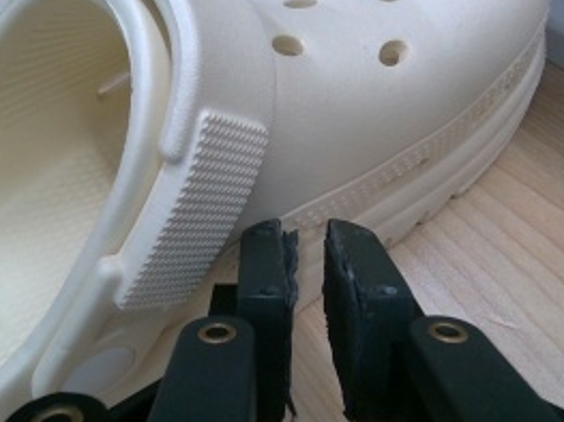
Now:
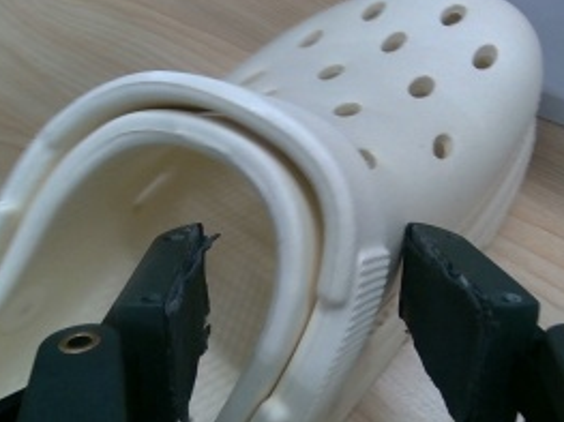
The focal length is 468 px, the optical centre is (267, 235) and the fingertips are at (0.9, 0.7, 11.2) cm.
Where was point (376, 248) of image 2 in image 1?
[244, 119]
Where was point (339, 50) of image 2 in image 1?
out of view
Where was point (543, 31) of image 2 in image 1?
out of view
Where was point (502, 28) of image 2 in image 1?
out of view
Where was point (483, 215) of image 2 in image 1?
[453, 152]
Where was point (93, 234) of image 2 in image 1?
[44, 107]
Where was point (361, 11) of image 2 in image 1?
out of view
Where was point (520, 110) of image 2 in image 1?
[504, 32]
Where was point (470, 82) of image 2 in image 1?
out of view
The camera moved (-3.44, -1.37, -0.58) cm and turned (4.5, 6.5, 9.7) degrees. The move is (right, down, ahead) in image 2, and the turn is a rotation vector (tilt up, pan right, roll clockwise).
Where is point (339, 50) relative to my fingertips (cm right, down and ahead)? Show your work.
Match in image 1: out of view, so can't triangulate
Estimated depth ~ 14.0 cm
Right of the camera = (x - centre x) * depth / focal length = (339 - 267) * 14.0 / 468 = 2.2 cm
Down from the camera = (y - centre y) * depth / focal length = (50 - 235) * 14.0 / 468 = -5.5 cm
Offset = (right, down, depth) - fingertips = (2.2, -5.5, 14.0) - (0.9, 0.7, 11.2) = (1.3, -6.2, 2.8) cm
Would closing now pinch that exact spot? no
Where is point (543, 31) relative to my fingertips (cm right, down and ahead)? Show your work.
Match in image 1: out of view, so can't triangulate
Estimated depth ~ 21.0 cm
Right of the camera ~ 12.6 cm
Down from the camera ~ -9.3 cm
Offset = (right, down, depth) - fingertips = (12.6, -9.3, 21.0) - (0.9, 0.7, 11.2) = (11.7, -10.0, 9.8) cm
Would closing now pinch that exact spot? no
